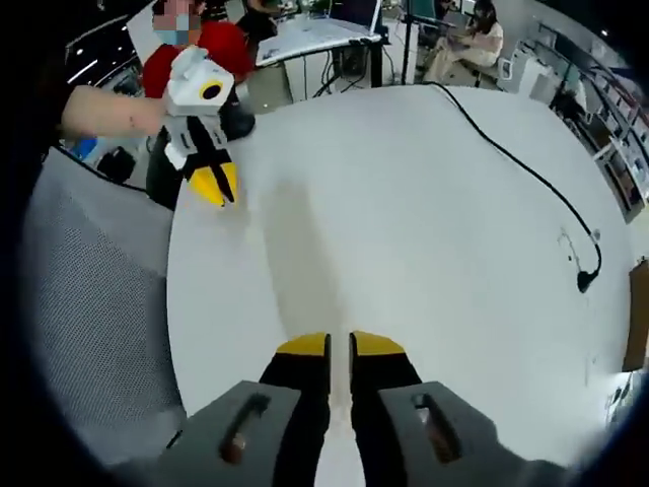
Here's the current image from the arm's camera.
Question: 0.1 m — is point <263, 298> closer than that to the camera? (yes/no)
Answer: No

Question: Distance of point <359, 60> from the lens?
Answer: 1.72 m

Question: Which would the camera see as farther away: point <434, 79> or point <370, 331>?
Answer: Point <434, 79>

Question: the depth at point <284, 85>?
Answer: 2.13 m

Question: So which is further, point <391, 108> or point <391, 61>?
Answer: Point <391, 61>

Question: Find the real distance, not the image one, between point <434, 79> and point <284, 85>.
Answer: 1.76 m

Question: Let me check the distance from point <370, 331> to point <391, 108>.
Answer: 0.39 m

